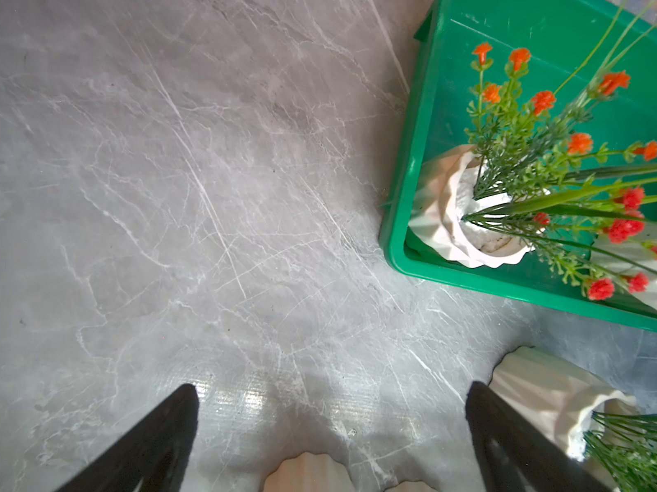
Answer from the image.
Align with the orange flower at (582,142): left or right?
Right!
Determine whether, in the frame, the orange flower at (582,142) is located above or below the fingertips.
The orange flower at (582,142) appears above the fingertips in the frame.
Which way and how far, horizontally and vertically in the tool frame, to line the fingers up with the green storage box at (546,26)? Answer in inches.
It's 7.7 in to the right and 5.5 in up in the gripper's frame.
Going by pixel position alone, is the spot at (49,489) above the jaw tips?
No.
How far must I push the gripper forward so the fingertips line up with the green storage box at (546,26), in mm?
250 mm forward.
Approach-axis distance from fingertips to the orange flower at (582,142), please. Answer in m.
Around 0.063 m to go.
